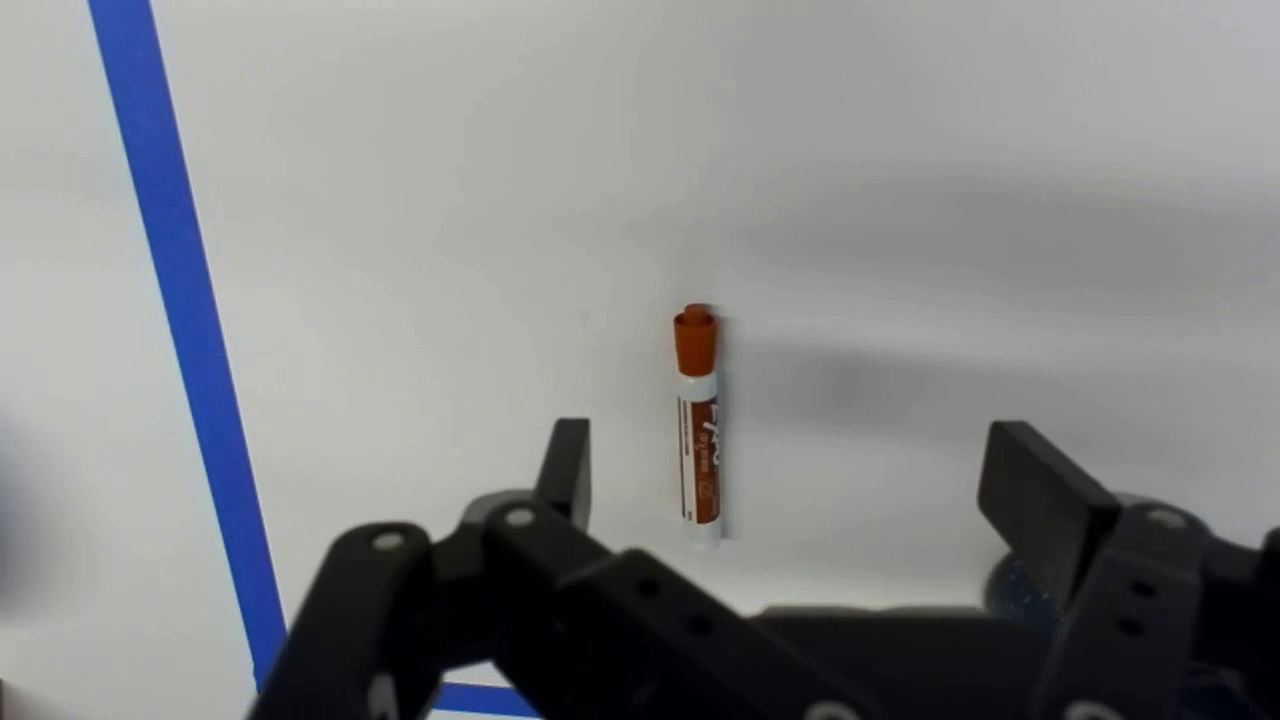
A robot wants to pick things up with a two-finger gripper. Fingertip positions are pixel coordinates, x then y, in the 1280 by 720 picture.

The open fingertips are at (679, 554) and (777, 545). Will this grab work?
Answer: No

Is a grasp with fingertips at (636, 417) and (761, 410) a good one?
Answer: Yes

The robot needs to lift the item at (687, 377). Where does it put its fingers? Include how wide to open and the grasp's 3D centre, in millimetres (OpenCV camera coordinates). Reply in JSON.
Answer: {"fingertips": [[656, 423], [741, 420]], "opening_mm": 38, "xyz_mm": [25, 27, 332]}

